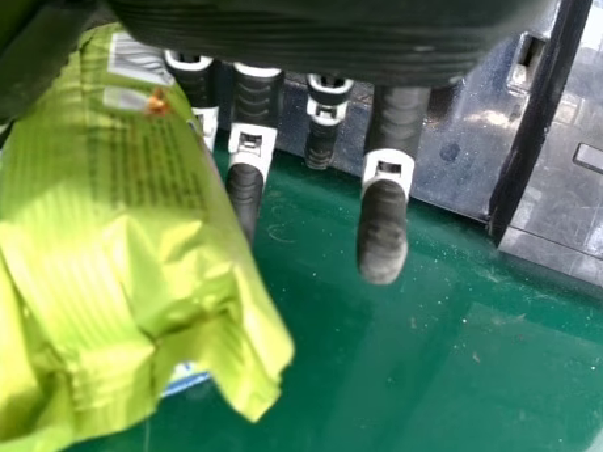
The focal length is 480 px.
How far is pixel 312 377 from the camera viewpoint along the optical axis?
121 millimetres

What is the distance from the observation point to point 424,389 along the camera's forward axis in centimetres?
12.6

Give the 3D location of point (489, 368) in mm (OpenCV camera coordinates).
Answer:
(58, 45, 139)

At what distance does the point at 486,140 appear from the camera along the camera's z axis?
204 mm

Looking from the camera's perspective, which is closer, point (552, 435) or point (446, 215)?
point (552, 435)

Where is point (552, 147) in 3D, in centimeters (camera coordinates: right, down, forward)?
(9.8, -2.8, 16.9)

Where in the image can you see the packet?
[106,263]

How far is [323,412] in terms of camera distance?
0.112m

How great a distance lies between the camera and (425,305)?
0.163 m

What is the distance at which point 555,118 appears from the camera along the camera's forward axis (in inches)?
6.53

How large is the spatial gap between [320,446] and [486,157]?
0.153 meters

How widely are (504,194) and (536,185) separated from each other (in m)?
0.023

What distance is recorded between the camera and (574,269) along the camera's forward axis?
179 mm

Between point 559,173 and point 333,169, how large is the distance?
0.370ft

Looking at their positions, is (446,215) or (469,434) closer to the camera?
(469,434)

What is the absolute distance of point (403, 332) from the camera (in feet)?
0.483

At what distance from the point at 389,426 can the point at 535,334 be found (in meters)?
0.079

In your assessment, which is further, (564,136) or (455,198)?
(455,198)
